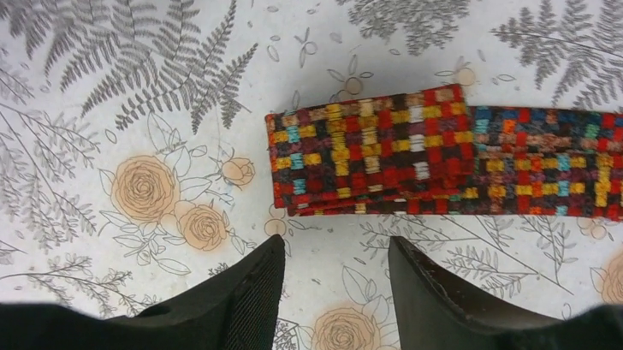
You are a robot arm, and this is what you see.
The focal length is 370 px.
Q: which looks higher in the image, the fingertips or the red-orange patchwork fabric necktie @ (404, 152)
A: The red-orange patchwork fabric necktie @ (404, 152).
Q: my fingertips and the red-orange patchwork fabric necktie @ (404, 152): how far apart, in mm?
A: About 52 mm.
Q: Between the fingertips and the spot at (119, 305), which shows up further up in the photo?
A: The fingertips.
